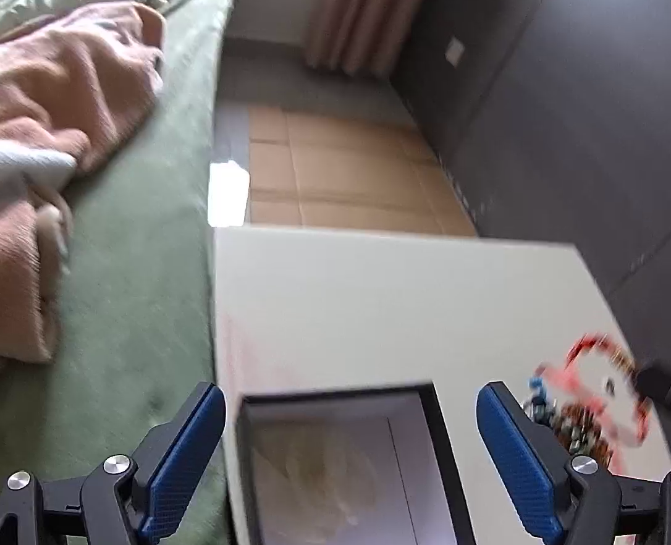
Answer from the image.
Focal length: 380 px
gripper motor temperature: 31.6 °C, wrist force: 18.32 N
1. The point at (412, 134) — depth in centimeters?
Roughly 142.6 cm.
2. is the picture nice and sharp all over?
no, it's fairly soft and blurry, especially around the beaded items on the right.
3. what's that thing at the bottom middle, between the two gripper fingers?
it's an open box with a dark rim and a pale inside.
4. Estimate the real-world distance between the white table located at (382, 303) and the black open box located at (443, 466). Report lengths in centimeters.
It comes to 14.6 cm.
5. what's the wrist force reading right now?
the wrist force reads 18.32 N.
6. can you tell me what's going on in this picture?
a gripper with blue pads is over a white table holding an open box and some colourful beaded items, next to a green-covered surface with a pinkish blanket, with a tiled floor and a dark wall beyond.
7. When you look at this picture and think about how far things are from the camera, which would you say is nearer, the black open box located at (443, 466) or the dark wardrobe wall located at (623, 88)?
The black open box is closer to the camera.
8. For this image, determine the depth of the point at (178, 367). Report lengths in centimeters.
Depth: 22.2 cm.
